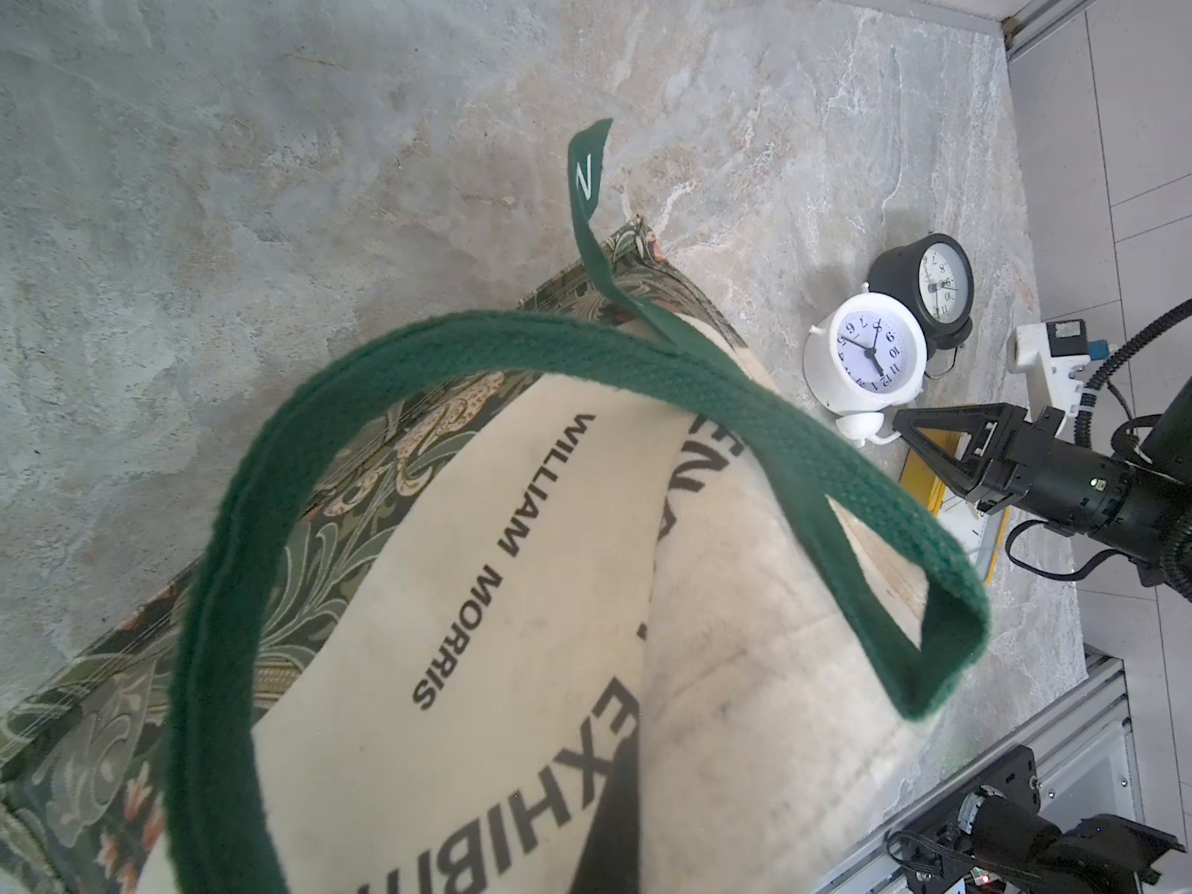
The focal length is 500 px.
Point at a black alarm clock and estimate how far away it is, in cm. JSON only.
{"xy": [924, 271], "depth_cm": 43.0}
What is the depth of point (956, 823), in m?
0.47
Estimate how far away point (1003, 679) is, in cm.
54.0
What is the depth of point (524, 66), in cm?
32.8
